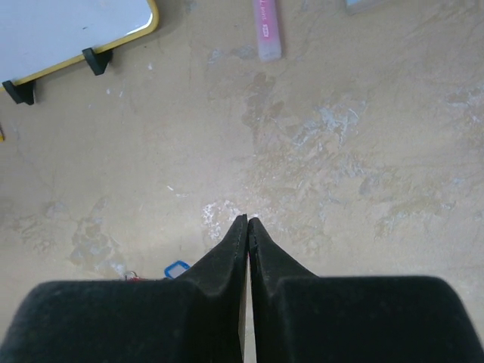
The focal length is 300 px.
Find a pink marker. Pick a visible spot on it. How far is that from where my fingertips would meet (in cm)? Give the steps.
Where the fingertips would meet: at (244, 217), depth ≈ 15.0 cm
Pink marker: at (271, 37), depth ≈ 29.7 cm
Forward = object depth − fingertip depth = 29.7 − 15.0 = 14.7 cm
Right of the fingertips ≈ 2.5 cm
Down from the fingertips ≈ -16.5 cm
Distance = √(forward² + right² + down²) = √(14.7² + 2.5² + (-16.5)²) = 22.2 cm
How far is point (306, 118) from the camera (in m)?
0.303
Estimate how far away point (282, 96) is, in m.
0.310
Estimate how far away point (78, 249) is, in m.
0.423
